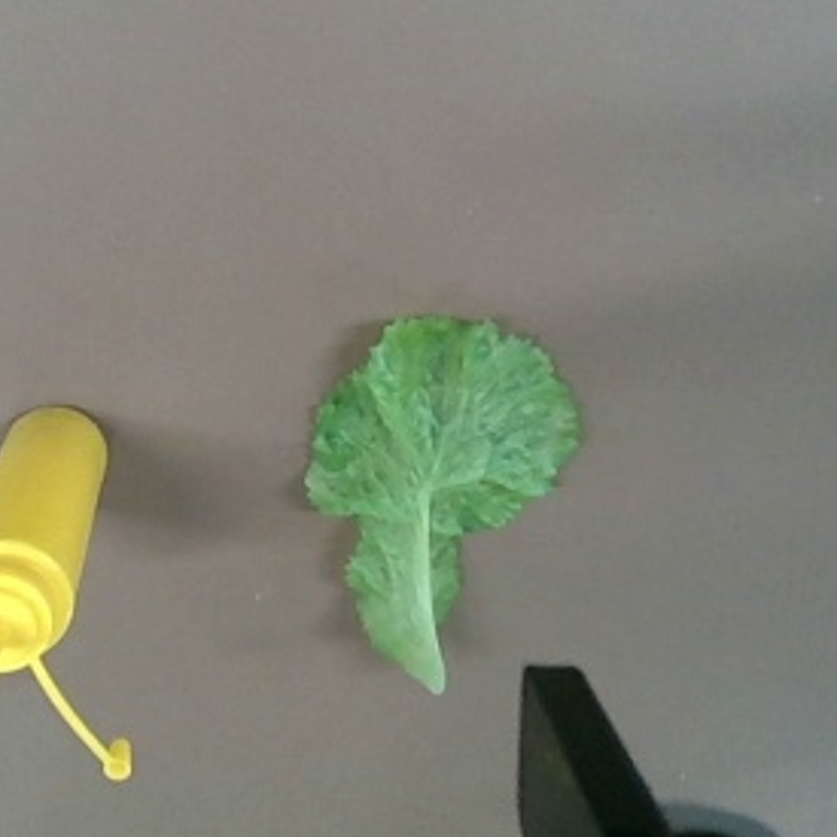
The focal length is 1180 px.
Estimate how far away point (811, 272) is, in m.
0.53
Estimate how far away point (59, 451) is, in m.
0.49
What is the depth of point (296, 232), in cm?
51.7
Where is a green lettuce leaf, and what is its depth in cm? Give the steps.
Position in the image: (455, 424)
Endpoints: (355, 595), (502, 332)
Size in pixels = sqrt((502 - 355)^2 + (595 - 332)^2) = 301 px
True size: about 14.0 cm
Distance from the camera = focal length * true size / size in pixels = 1180 * 14.0 / 301 = 54.9 cm
